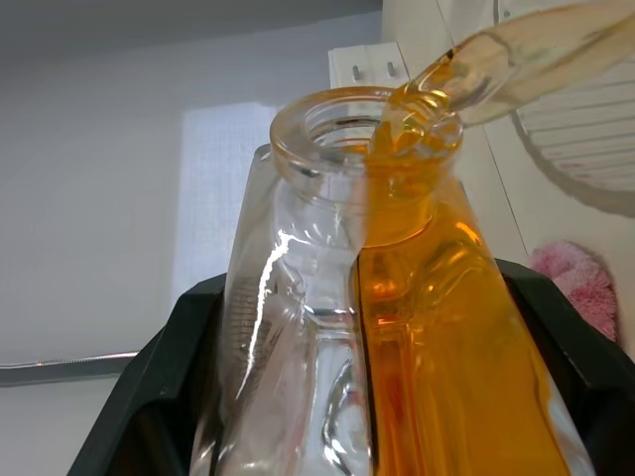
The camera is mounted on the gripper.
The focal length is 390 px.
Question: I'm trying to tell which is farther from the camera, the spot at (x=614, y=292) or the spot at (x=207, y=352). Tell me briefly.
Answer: Probably the spot at (x=614, y=292).

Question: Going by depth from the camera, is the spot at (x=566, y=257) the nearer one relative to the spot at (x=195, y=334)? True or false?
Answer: False.

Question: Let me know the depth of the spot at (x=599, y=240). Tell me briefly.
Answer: About 0.194 metres from the camera.

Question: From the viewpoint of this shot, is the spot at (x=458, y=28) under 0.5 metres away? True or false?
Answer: True.

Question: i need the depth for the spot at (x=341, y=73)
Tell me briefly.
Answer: 0.566 metres.

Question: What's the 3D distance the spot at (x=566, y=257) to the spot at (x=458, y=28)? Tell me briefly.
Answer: About 0.247 metres, straight-line.

